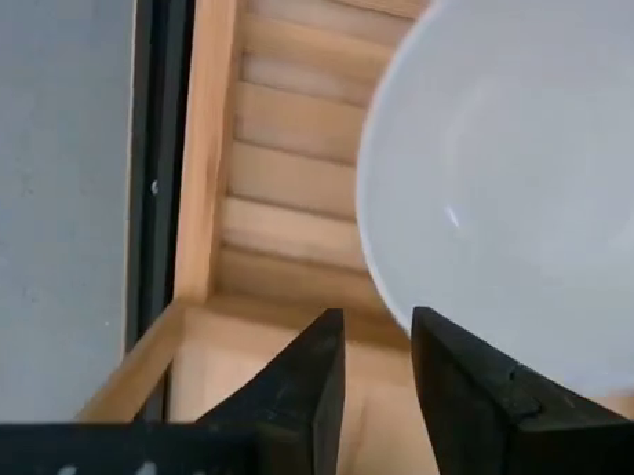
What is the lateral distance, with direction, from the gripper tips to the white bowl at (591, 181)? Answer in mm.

102 millimeters right

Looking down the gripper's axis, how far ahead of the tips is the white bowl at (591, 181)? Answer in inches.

approx. 4.2 inches

